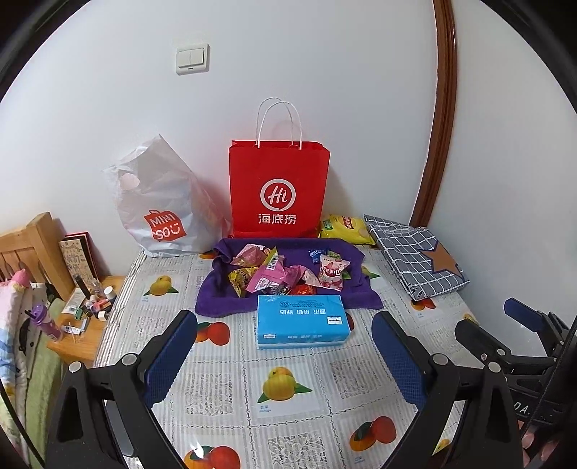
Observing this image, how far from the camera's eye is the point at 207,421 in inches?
9.41

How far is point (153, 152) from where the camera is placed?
0.34m

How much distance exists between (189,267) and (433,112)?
3.036 feet

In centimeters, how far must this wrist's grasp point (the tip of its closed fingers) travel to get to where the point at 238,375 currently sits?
26.0

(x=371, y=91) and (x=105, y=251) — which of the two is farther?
(x=105, y=251)

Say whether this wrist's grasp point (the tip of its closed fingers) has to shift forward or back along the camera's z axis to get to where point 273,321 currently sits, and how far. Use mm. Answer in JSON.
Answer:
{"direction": "forward", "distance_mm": 213}

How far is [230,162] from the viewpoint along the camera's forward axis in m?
0.45

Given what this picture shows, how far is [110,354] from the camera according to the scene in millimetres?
290

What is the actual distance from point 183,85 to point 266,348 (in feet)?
2.11

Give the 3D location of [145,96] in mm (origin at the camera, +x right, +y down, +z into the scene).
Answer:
(-372, -411, 397)

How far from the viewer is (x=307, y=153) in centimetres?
45.3

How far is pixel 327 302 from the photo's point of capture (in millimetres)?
382

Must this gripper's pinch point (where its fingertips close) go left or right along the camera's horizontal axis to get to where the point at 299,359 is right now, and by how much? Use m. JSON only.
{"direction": "right", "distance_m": 0.027}

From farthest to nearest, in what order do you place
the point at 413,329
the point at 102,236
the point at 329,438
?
the point at 102,236 > the point at 413,329 > the point at 329,438

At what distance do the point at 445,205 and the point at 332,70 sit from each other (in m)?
0.58

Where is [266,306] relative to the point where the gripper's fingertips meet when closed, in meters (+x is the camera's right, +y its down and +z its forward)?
(-0.030, 0.060, 0.236)

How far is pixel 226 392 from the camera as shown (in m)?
0.28

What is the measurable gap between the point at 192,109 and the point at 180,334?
1.902 ft

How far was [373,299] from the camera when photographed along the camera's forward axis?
44.7cm

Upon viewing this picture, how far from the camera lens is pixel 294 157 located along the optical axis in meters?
0.46

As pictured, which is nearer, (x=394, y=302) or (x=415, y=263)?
(x=394, y=302)

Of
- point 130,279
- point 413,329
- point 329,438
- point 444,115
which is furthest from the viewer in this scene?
point 444,115

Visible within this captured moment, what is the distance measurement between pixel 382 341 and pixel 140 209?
52.3 centimetres

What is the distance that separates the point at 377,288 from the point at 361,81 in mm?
576

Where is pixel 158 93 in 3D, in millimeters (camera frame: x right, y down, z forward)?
(-333, -414, 403)

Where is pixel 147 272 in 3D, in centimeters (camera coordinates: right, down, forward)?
(-34.6, 5.6, 48.1)

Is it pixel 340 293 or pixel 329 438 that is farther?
pixel 340 293
